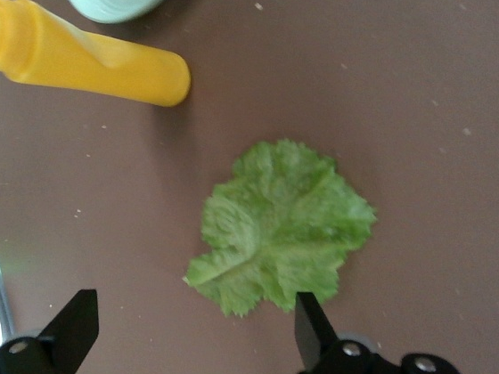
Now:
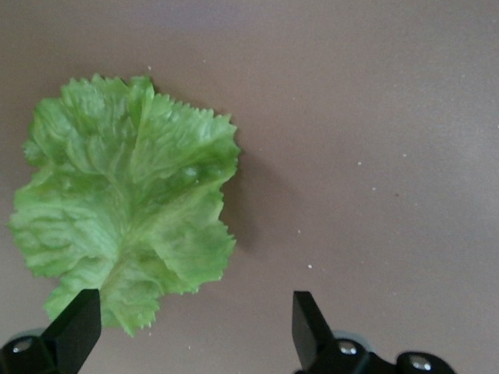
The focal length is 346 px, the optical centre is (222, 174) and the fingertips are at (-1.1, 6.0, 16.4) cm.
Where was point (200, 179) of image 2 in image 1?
[332, 238]
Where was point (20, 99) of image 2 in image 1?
[249, 133]
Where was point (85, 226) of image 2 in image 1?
[245, 227]
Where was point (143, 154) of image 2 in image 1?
[308, 204]
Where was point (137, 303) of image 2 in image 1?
[242, 295]
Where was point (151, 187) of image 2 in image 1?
[298, 226]
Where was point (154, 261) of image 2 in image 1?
[269, 274]
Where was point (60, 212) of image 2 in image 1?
[234, 210]
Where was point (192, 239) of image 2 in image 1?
[309, 273]
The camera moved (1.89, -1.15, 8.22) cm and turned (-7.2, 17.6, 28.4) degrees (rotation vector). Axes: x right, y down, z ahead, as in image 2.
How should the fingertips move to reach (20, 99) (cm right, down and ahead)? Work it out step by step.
Same point in image 1: (249, 133)
Lens distortion: small
With the camera's turn undone = (249, 133) rotated by (7.2, -17.6, -28.4) degrees = (109, 106)
Disparity in x = 109 − 20 = 89 px
Pixels from centre = 109 − 222 = -113 px
Depth = (focal length × move right − pixels from centre × move ahead) / disparity = (346 × 1.89 − (-113) × 8.22) / 89 = (653.94 − (-928.86)) / 89 = 1582.8 / 89 = 17.8 cm
Right of the camera = (x − centre x) × depth / focal length = (20 − 222) × 17.8 / 346 = -10.4 cm
Down from the camera = (y − centre y) × depth / focal length = (99 − 174) × 17.8 / 346 = -3.9 cm
Offset = (right, down, depth) − fingertips = (-10.4, -3.9, 17.8) − (-1.1, 6.0, 16.4) = (-9.3, -9.9, 1.4) cm
Between the fingers? no
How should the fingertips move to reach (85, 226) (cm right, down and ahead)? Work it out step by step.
Same point in image 1: (245, 227)
Lens distortion: small
With the camera's turn undone = (245, 227) rotated by (7.2, -17.6, -28.4) degrees = (154, 194)
Disparity in x = 154 − 85 = 69 px
Pixels from centre = 154 − 222 = -68 px
Depth = (focal length × move right − pixels from centre × move ahead) / disparity = (346 × 1.89 − (-68) × 8.22) / 69 = (653.94 − (-558.96)) / 69 = 1212.9 / 69 = 17.6 cm
Right of the camera = (x − centre x) × depth / focal length = (85 − 222) × 17.6 / 346 = -7.0 cm
Down from the camera = (y − centre y) × depth / focal length = (226 − 174) × 17.6 / 346 = 2.6 cm
Offset = (right, down, depth) − fingertips = (-7.0, 2.6, 17.6) − (-1.1, 6.0, 16.4) = (-5.9, -3.4, 1.2) cm
Between the fingers? no
